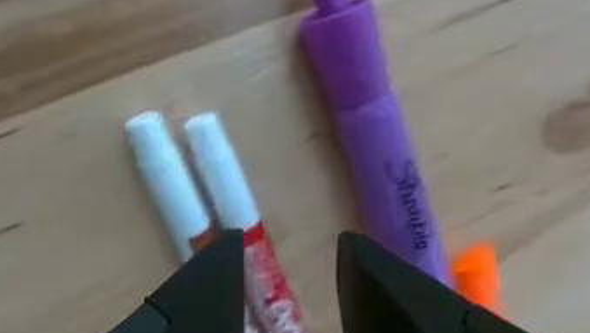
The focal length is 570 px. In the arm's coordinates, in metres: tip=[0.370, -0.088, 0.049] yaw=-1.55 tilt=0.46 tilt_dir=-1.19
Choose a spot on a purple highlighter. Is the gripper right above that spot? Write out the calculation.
Purple highlighter: at (338, 27)
Spot straight below the gripper: (227, 212)
Gap right in the picture ≈ 0.027 m
Gap up in the picture ≈ 0.045 m
Picture right, in the arm's axes = (cos(yaw), sin(yaw)) = (cos(-1.55), sin(-1.55)) = (0.021, -1.000)
Picture up, in the arm's axes = (-sin(yaw), cos(yaw)) = (1.000, 0.021)
Move = gap right * picture right + gap up * picture up = 0.027 * (0.021, -1.000) + 0.045 * (1.000, 0.021) = (0.046, -0.026) m
Target = tip + move = (0.370, -0.088) + (0.046, -0.026) = (0.416, -0.114) m
Length of the move = sqrt(0.046^2 + (-0.026)^2) = 0.053 m
Lined up (within 0.02 m)? 0.053 >= 0.02, so no
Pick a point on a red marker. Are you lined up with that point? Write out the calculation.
Red marker: at (272, 299)
Spot straight below the gripper: (227, 212)
Gap right in the picture ≈ 0.012 m
Gap up in the picture ≈ -0.026 m
Picture right, in the arm's axes = (cos(yaw), sin(yaw)) = (cos(-1.55), sin(-1.55)) = (0.021, -1.000)
Picture up, in the arm's axes = (-sin(yaw), cos(yaw)) = (1.000, 0.021)
Move = gap right * picture right + gap up * picture up = 0.012 * (0.021, -1.000) + (-0.026) * (1.000, 0.021) = (-0.026, -0.013) m
Target = tip + move = (0.370, -0.088) + (-0.026, -0.013) = (0.344, -0.101) m
Length of the move = sqrt((-0.026)^2 + (-0.013)^2) = 0.029 m
Lined up (within 0.02 m)? 0.029 >= 0.02, so no
